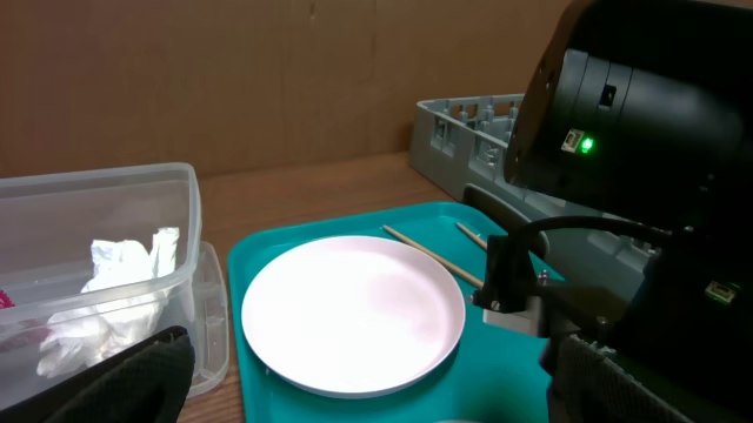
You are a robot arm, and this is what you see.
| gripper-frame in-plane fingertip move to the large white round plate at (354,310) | 20 millimeters left / 154 millimeters down |
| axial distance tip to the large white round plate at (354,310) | 195 millimeters |
